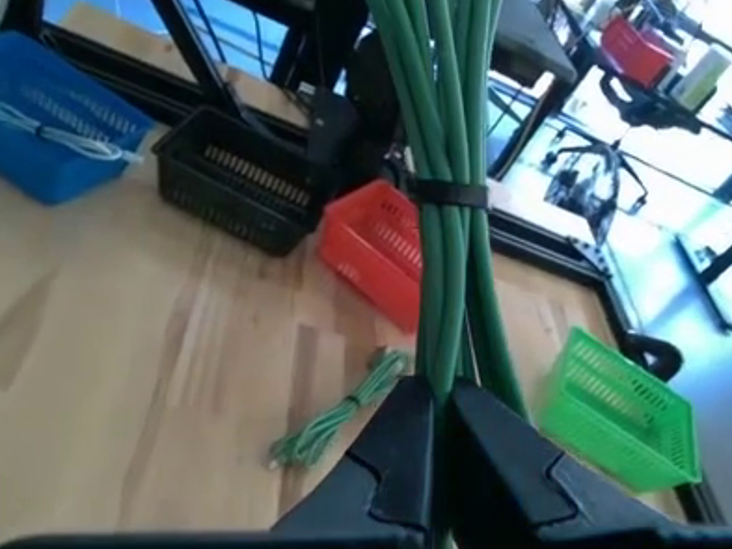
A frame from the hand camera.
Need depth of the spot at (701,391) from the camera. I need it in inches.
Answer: 96.0 inches
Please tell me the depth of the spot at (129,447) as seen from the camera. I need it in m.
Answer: 0.389 metres
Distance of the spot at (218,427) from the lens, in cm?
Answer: 42.6 centimetres
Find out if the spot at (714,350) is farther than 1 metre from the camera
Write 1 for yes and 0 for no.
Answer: 1
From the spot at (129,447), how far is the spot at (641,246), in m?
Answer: 3.284 metres
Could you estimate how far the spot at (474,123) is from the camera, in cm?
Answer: 10.6 centimetres
